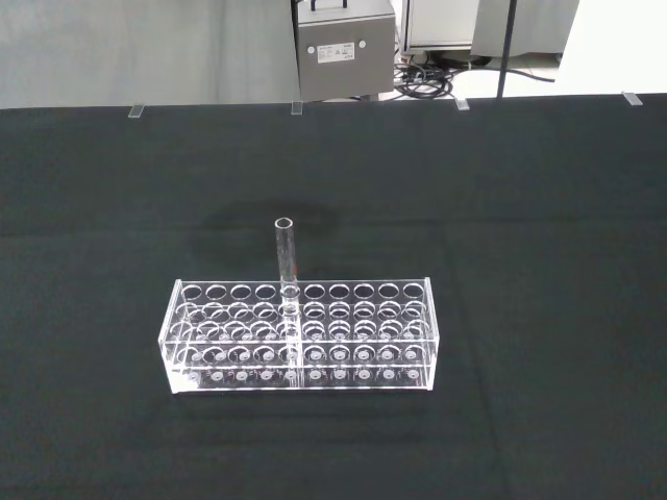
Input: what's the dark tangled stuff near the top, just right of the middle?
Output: it's a bundle of black cables.
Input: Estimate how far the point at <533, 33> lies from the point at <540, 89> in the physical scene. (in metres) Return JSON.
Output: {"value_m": 0.23}
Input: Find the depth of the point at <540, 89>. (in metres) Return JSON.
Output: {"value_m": 2.61}
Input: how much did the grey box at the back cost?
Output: can't tell from a photo
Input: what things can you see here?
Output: a clear rack with a test tube in it, a black cloth, bits of clear tape, a grey box with a label and some black cables.
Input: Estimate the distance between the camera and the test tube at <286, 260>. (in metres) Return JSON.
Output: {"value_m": 0.59}
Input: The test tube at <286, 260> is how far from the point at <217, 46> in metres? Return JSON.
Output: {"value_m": 1.57}
